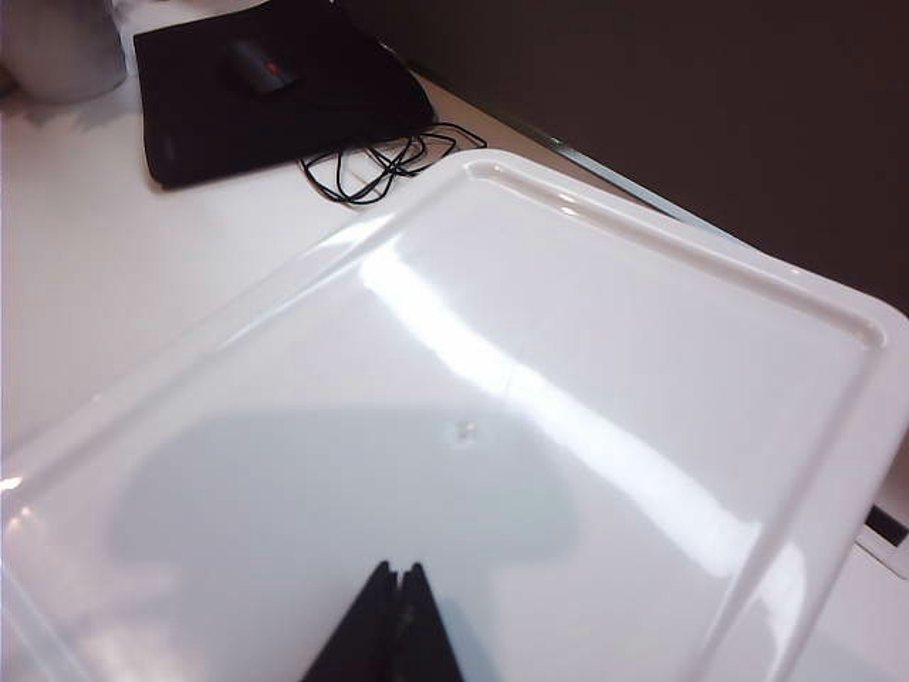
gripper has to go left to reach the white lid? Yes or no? yes
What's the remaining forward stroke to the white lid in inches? 0.7 in
